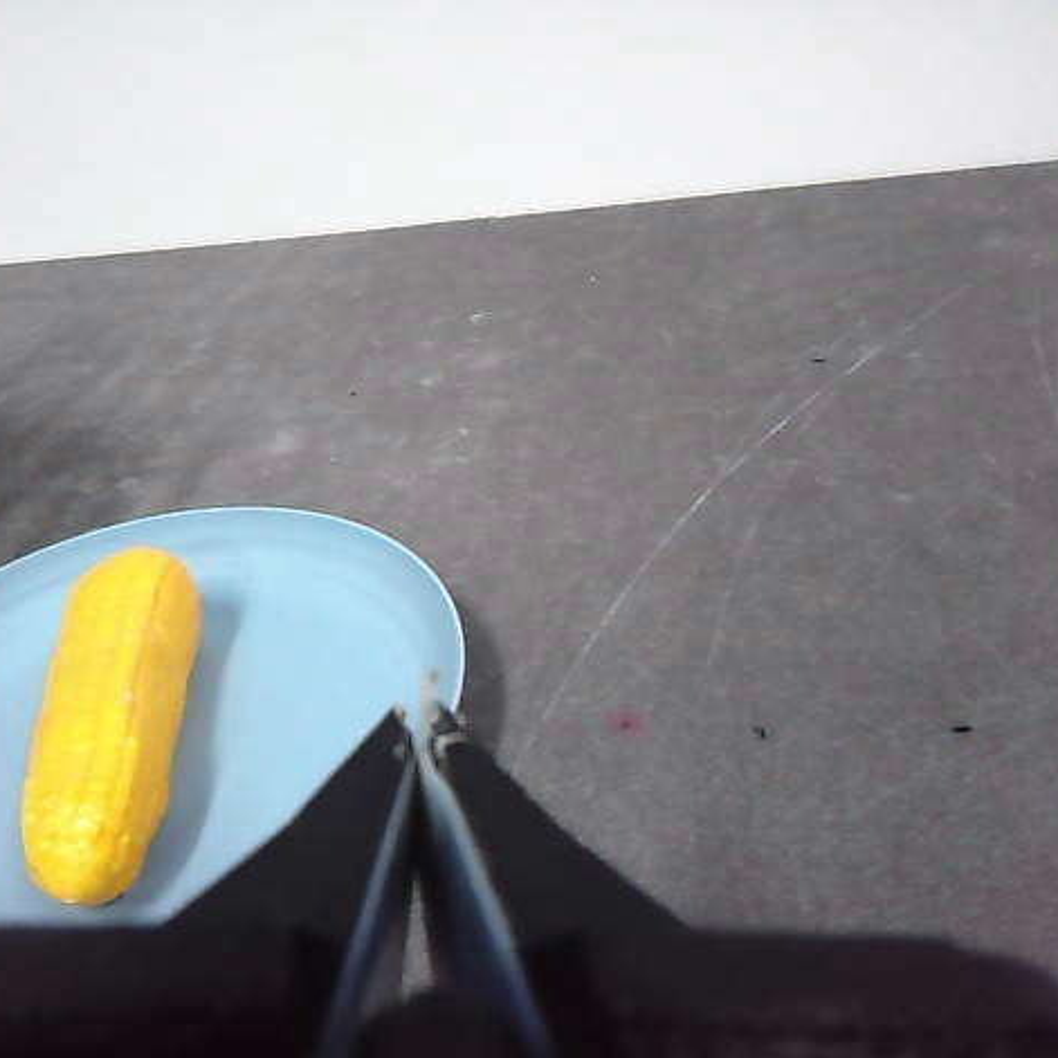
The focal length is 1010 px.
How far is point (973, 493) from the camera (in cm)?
37.2
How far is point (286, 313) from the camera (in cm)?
64.2
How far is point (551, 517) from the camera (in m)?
0.399
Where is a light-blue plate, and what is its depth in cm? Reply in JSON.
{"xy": [329, 623], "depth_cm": 35.3}
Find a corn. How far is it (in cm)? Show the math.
Pixel: (111, 717)
Edges: (39, 712), (176, 738)
Size in pixels = √((176 - 39)² + (738 - 712)²) = 139 px
Real size ≈ 3.8 cm
Depth = focal length · real size / size in pixels = 1010 · 3.8 / 139 = 27.6 cm
